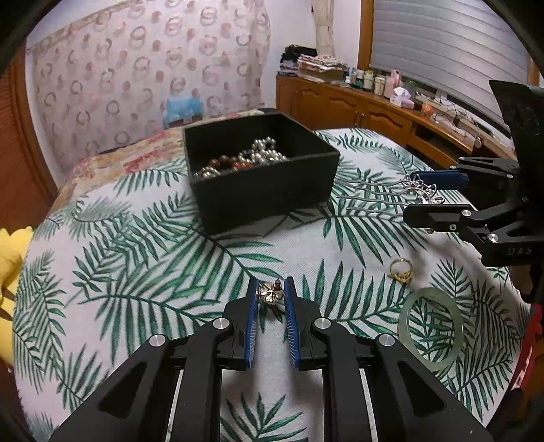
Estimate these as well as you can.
Would you say the spot at <194, 345> sits under 4.5cm away from the camera? Reply YES or NO.
NO.
Between the spot at <177, 74> and the spot at <126, 148>, which is nearer the lens?
spot at <126, 148>
what is distance between the spot at <126, 148> and the spot at <177, 74>
[cm]
95.0
How far away from the viewer does the spot at <350, 166> sit? [cm]
26.1
depth of the spot at <152, 339>
[cm]
6.3
Which is farther from the spot the photo was taken from, the spot at <434, 290> or the spot at <224, 96>?
spot at <224, 96>
Calculate the distance from the spot at <152, 339> to the spot at <350, 166>. [cm]
28.2
